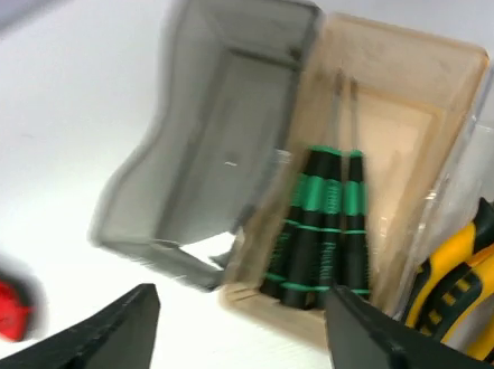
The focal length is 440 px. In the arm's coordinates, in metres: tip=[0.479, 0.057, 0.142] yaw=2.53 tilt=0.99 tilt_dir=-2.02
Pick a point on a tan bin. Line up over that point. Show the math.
Tan bin: pixel (412, 78)
Spot straight below the gripper: (288, 290)
Error right in the picture ≈ 0.073 m
Error up in the picture ≈ 0.119 m
Picture right, in the arm's axes = (cos(yaw), sin(yaw)) = (cos(2.53), sin(2.53)) = (-0.819, 0.574)
Picture up, in the arm's axes = (-sin(yaw), cos(yaw)) = (-0.574, -0.819)
Move = error right × picture right + error up × picture up = 0.073 × (-0.819, 0.574) + 0.119 × (-0.574, -0.819) = (-0.128, -0.056) m
Goal = tip + move = (0.479, 0.057) + (-0.128, -0.056) = (0.351, 0.001) m
Distance to move = √((-0.128)² + (-0.056)²) = 0.140 m
Lined up to begin with (within 0.02 m)? 0.140 ≥ 0.02, so no
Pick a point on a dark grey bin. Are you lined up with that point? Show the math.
Dark grey bin: pixel (222, 134)
Spot straight below the gripper: (288, 290)
Error right in the picture ≈ -0.046 m
Error up in the picture ≈ 0.104 m
Picture right, in the arm's axes = (cos(yaw), sin(yaw)) = (cos(2.53), sin(2.53)) = (-0.819, 0.574)
Picture up, in the arm's axes = (-sin(yaw), cos(yaw)) = (-0.574, -0.819)
Move = error right × picture right + error up × picture up = -0.046 × (-0.819, 0.574) + 0.104 × (-0.574, -0.819) = (-0.022, -0.112) m
Goal = tip + move = (0.479, 0.057) + (-0.022, -0.112) = (0.457, -0.055) m
Distance to move = √((-0.022)² + (-0.112)²) = 0.114 m
Lined up (within 0.02 m)? 0.114 ≥ 0.02, so no
